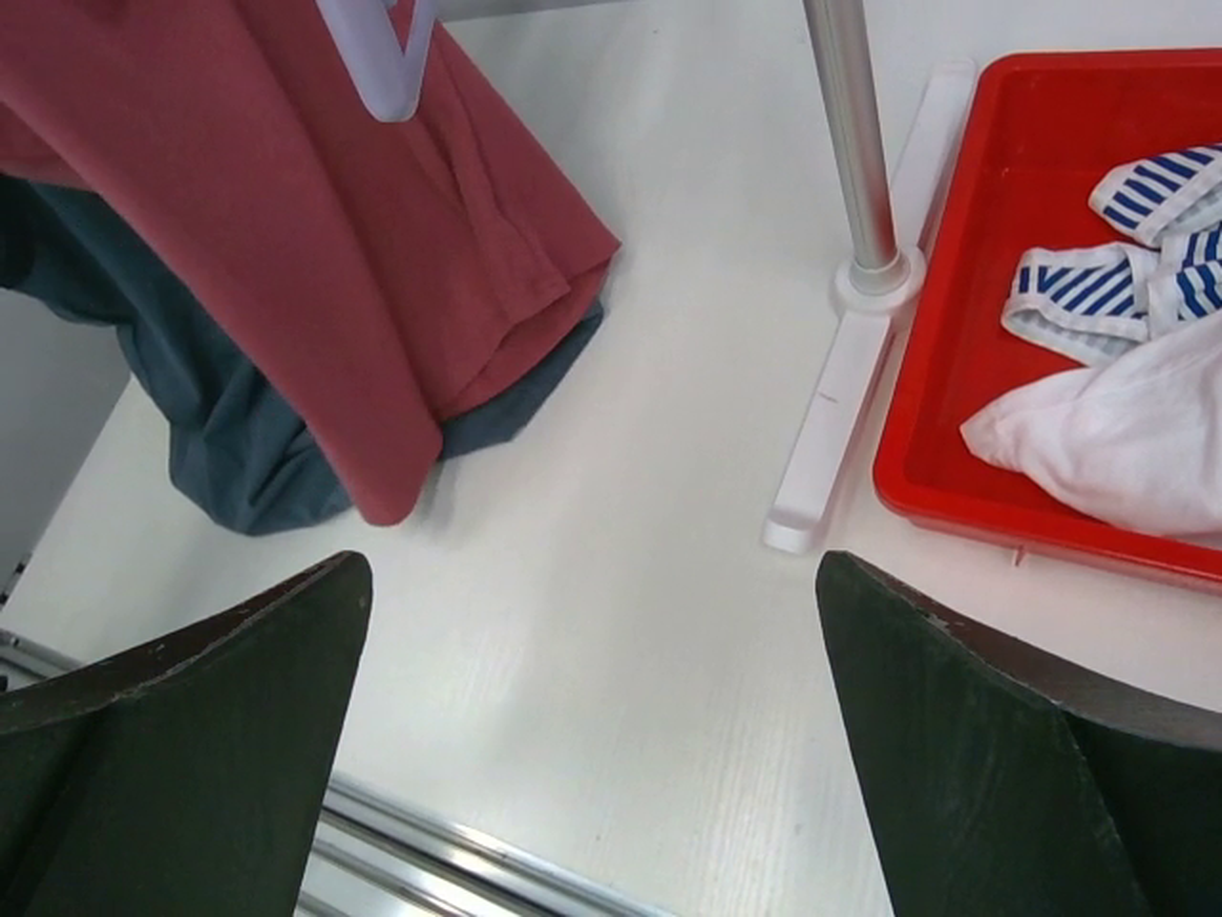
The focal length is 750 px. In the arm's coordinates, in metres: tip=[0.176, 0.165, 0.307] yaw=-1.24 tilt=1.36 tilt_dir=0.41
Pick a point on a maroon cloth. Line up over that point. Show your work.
Maroon cloth: at (396, 268)
Going straight down, the gripper lands at: (785, 745)
Gap right in the picture ~ -0.210 m
Gap up in the picture ~ 0.295 m
Picture right, in the arm's axes = (cos(yaw), sin(yaw)) = (cos(-1.24), sin(-1.24)) = (0.325, -0.946)
Picture up, in the arm's axes = (-sin(yaw), cos(yaw)) = (0.946, 0.325)
Move = gap right * picture right + gap up * picture up = -0.210 * (0.325, -0.946) + 0.295 * (0.946, 0.325) = (0.211, 0.295) m
Goal = tip + move = (0.176, 0.165) + (0.211, 0.295) = (0.387, 0.460) m
Length of the move = sqrt(0.211**2 + 0.295**2) = 0.363 m
Lined up to begin with (within 0.02 m)? 0.363 >= 0.02, so no
